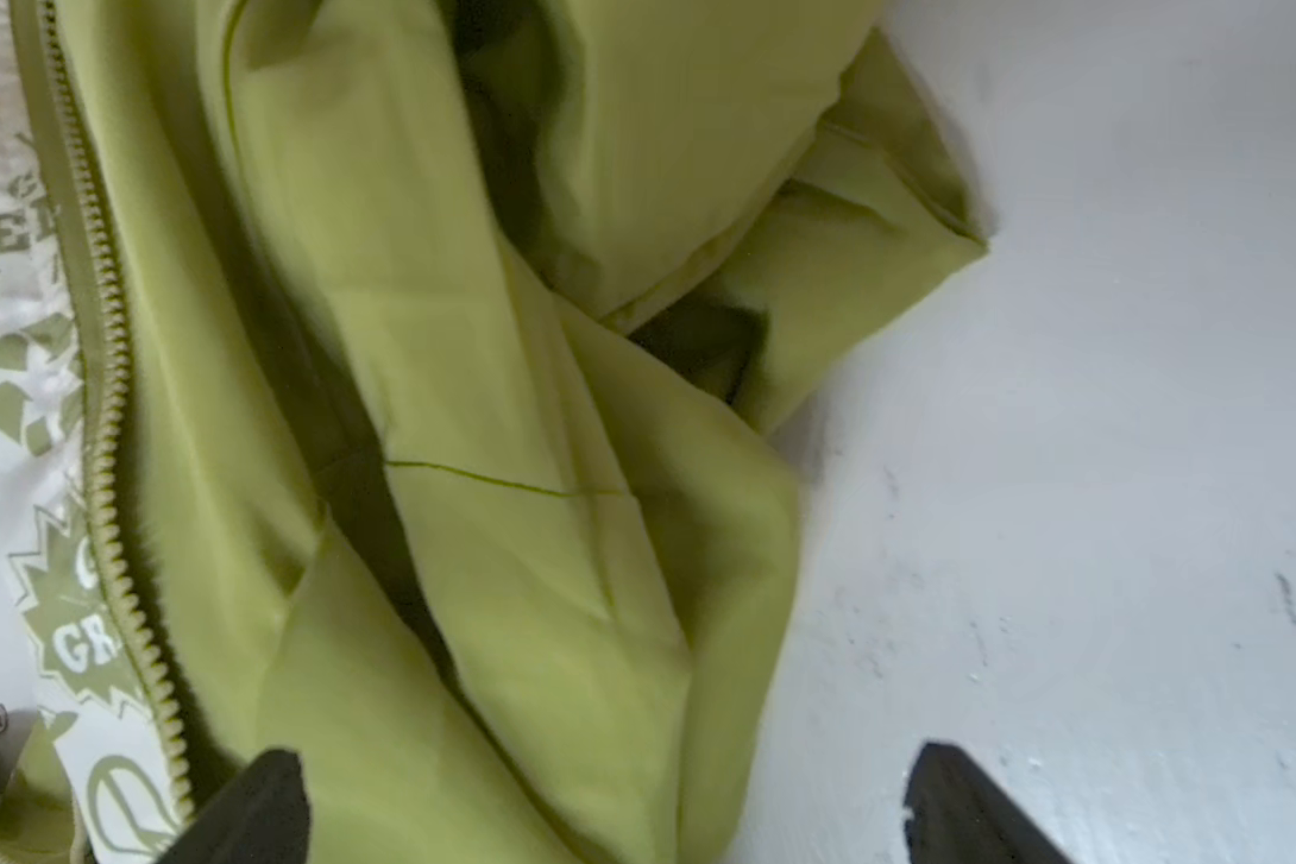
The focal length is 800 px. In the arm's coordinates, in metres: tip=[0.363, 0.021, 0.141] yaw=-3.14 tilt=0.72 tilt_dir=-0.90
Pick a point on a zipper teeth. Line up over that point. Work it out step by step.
Zipper teeth: pixel (155, 673)
Going straight down, the gripper lands at: (836, 581)
Gap right in the picture ≈ -0.109 m
Gap up in the picture ≈ -0.007 m
Picture right, in the arm's axes = (cos(yaw), sin(yaw)) = (cos(-3.14), sin(-3.14)) = (-1.000, -0.002)
Picture up, in the arm's axes = (-sin(yaw), cos(yaw)) = (0.002, -1.000)
Move = gap right × picture right + gap up × picture up = -0.109 × (-1.000, -0.002) + (-0.007) × (0.002, -1.000) = (0.109, 0.007) m
New position = tip + move = (0.363, 0.021) + (0.109, 0.007) = (0.472, 0.028) m
Length of the move = √(0.109² + 0.007²) = 0.109 m
Lined up before the move (within 0.02 m)? 0.109 ≥ 0.02, so no
